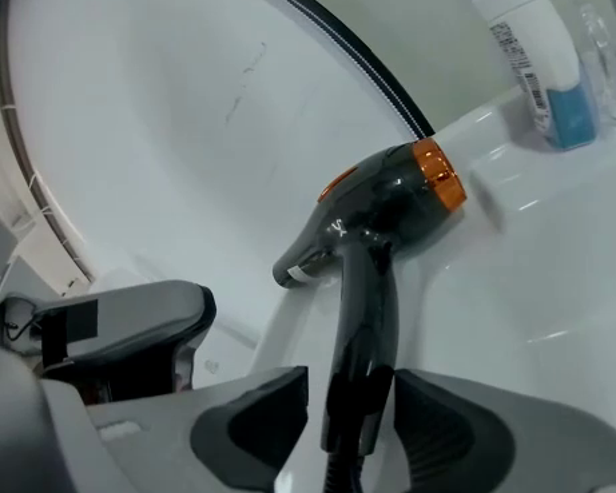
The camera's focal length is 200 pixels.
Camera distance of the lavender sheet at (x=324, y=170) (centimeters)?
not in this picture

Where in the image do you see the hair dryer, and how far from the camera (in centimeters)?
(x=384, y=194), 12.7 centimeters

